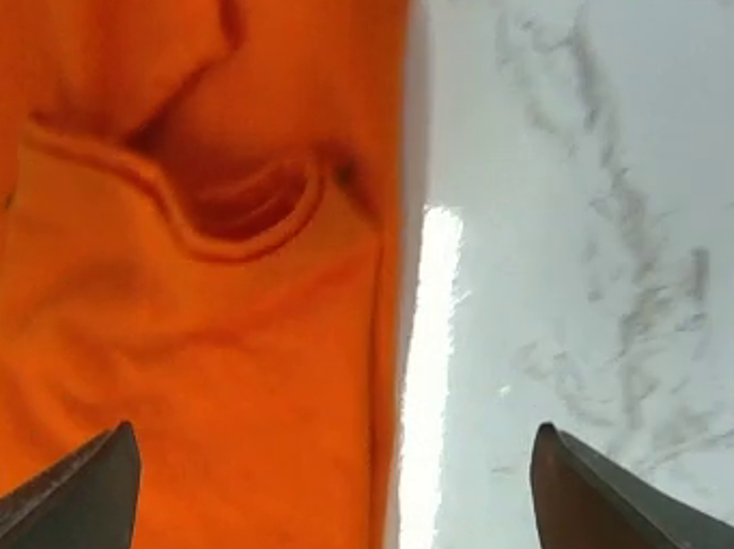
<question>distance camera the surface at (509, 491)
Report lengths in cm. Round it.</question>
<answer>26 cm</answer>
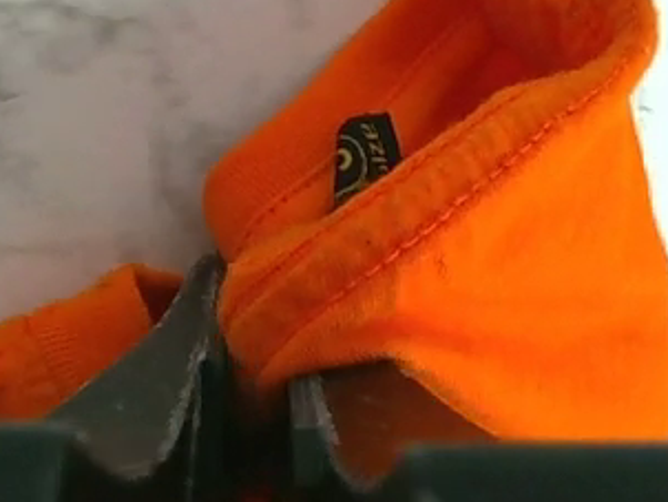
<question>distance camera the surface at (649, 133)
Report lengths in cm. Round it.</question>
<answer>22 cm</answer>
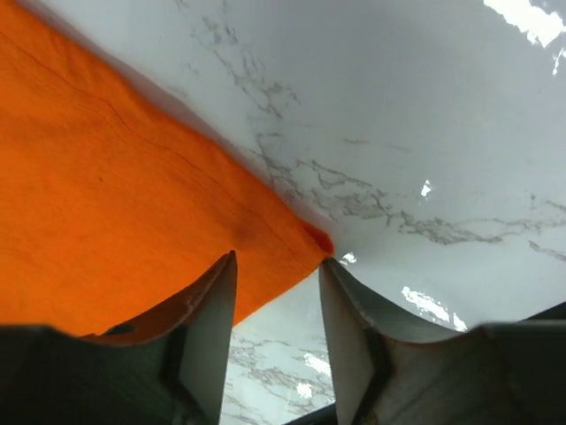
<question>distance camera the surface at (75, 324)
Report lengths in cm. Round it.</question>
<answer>26 cm</answer>
